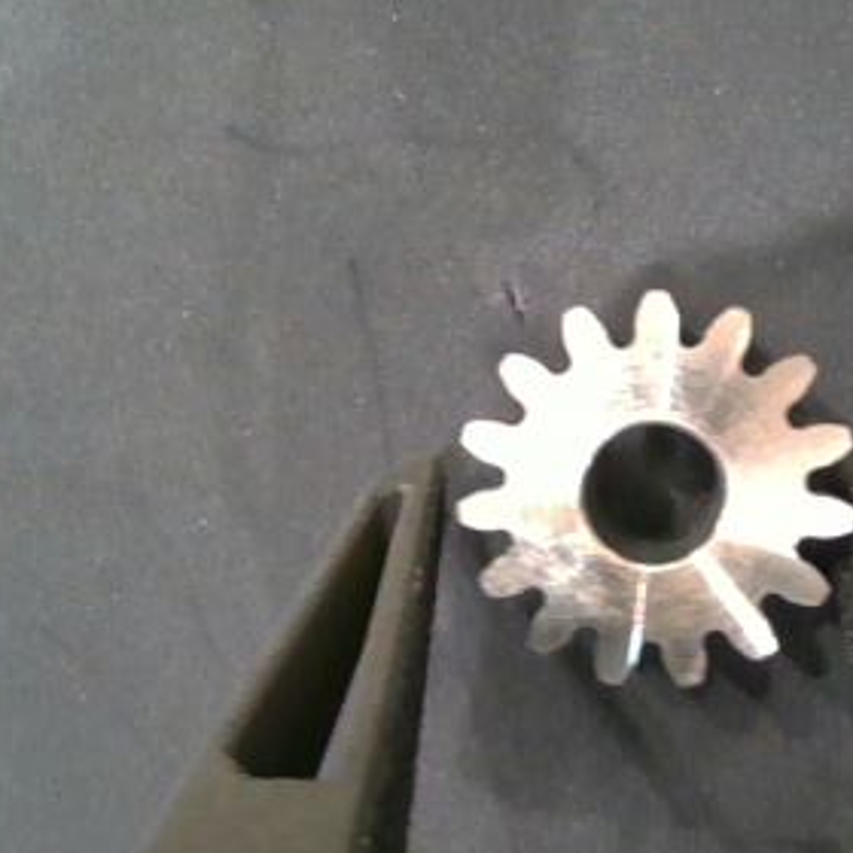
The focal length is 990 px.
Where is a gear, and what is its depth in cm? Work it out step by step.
Position in the image: (653, 504)
Edge pixels: (658, 293), (658, 650)
Apparent span = 650 - 293 = 357 px
Actual span: about 4.0 cm
Distance from the camera = focal length * actual span / apparent span = 990 * 4.0 / 357 = 11.1 cm
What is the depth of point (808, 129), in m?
0.121
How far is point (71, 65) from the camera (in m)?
0.130
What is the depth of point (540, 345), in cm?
12.7
